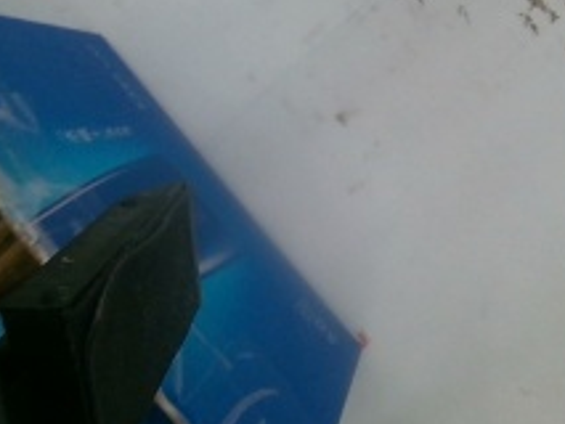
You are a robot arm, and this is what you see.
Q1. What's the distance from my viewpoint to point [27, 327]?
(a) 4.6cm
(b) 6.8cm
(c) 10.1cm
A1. b

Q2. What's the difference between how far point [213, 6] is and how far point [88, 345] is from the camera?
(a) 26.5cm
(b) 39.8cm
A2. a

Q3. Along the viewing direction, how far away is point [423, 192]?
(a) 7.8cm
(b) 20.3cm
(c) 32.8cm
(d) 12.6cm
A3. c

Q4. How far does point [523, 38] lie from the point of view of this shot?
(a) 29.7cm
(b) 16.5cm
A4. a

